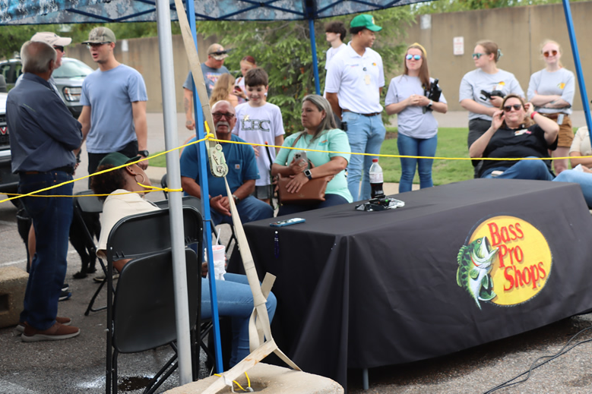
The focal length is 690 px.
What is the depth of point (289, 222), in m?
3.646
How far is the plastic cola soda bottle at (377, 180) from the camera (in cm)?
402.7
